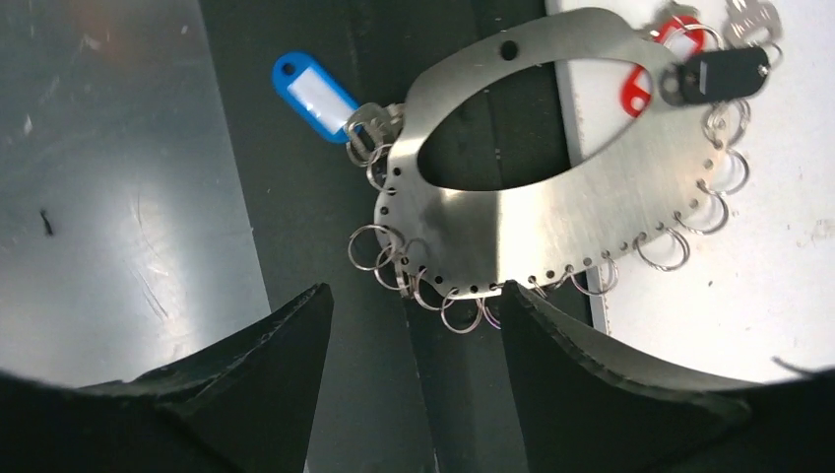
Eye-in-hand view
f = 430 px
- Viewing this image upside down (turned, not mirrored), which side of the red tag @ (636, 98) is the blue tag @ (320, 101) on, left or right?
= right
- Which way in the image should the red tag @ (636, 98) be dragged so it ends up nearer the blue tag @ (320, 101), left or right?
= left
